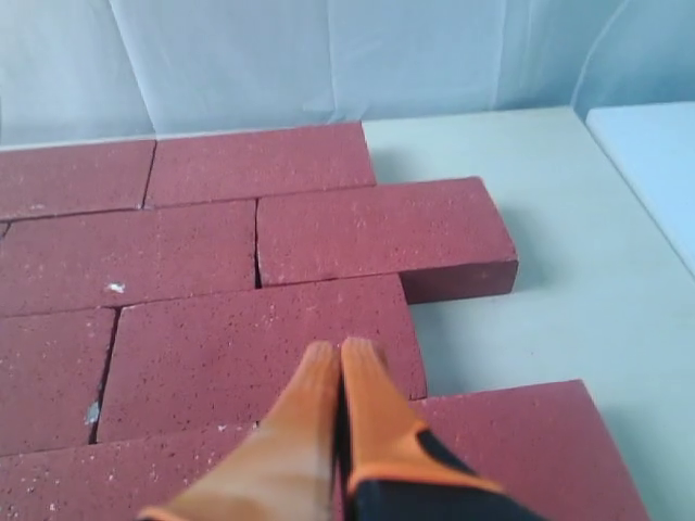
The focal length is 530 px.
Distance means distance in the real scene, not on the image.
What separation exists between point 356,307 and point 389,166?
262mm

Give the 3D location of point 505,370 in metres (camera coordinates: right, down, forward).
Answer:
(0.136, 0.114, 0.462)

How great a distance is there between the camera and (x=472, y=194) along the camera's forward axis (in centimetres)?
54.2

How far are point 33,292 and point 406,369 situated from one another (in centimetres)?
32.7

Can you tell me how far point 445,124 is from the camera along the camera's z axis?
2.353 feet

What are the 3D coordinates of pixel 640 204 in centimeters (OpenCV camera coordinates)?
(32.7, -3.7, 60.2)

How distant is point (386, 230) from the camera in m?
0.509

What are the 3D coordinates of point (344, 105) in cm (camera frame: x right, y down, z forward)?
(-0.2, -17.5, 70.9)

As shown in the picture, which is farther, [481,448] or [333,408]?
[481,448]

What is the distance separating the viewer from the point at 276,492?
6.4 cm

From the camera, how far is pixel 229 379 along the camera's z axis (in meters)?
0.403

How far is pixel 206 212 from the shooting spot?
53.2cm

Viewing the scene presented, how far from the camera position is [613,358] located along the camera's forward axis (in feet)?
1.535

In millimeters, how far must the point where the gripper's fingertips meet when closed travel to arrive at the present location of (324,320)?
320

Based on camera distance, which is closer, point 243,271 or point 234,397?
point 234,397

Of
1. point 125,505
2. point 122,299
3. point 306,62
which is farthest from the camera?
point 306,62

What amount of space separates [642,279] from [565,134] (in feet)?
0.797

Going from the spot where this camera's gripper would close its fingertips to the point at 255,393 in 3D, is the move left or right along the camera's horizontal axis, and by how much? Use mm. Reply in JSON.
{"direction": "left", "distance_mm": 66}

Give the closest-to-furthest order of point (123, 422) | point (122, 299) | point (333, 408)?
point (333, 408), point (123, 422), point (122, 299)

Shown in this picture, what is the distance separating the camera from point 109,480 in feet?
1.160

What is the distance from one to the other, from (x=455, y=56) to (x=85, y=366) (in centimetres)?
53.7

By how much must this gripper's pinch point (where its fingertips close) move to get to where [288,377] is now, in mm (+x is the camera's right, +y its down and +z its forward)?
(-43, 73, 284)

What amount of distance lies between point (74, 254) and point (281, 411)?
47.7 centimetres

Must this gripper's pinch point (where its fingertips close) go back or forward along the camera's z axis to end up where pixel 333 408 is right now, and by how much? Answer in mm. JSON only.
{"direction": "back", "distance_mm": 31}

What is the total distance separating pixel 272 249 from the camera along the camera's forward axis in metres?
0.496

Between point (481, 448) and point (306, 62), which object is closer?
point (481, 448)

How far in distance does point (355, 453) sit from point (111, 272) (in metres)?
0.455
